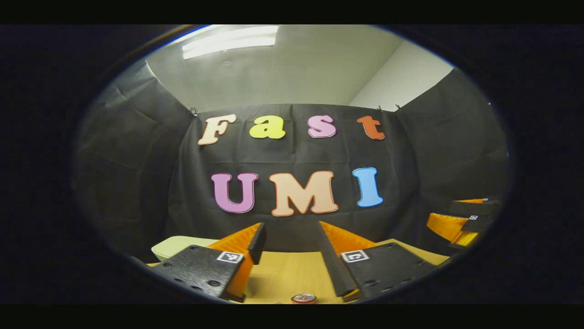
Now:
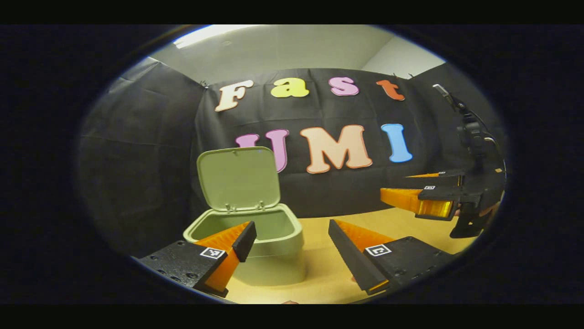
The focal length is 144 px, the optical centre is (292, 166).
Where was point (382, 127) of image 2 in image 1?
[354, 172]
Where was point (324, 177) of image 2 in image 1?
[288, 220]
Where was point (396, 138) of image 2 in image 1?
[367, 182]
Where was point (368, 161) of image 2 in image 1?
[334, 207]
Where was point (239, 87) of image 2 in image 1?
[222, 121]
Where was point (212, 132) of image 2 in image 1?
[192, 165]
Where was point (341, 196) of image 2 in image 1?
[306, 239]
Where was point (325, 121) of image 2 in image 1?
[295, 166]
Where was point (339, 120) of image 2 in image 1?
[310, 165]
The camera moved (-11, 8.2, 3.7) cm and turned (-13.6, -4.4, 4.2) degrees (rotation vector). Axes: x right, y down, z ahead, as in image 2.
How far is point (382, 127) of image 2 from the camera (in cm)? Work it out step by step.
In image 1: (354, 172)
Lens distortion: too large to triangulate
Depth ≈ 67.6 cm
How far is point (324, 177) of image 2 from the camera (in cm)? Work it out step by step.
In image 1: (288, 220)
Lens distortion: too large to triangulate
Depth ≈ 72.3 cm
